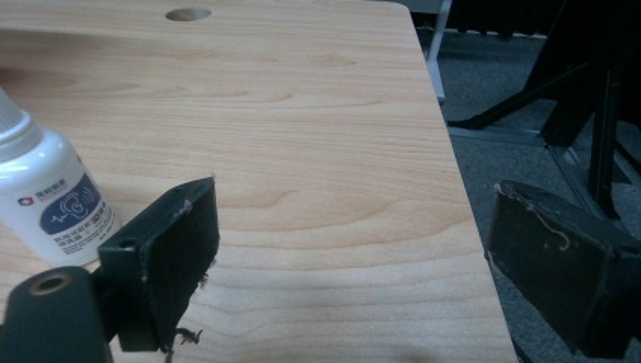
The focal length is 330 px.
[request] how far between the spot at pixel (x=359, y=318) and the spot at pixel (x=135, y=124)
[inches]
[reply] Roughly 7.1 in.
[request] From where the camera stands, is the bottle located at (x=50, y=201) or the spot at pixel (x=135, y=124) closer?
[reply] The bottle located at (x=50, y=201).
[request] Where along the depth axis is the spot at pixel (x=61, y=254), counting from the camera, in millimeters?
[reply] Roughly 130 mm.
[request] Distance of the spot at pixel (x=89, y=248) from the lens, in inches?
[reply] Roughly 5.3 in.
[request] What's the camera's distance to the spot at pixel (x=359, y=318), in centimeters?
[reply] Roughly 12.4 cm.
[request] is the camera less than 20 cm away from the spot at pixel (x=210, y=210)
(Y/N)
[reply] Y.
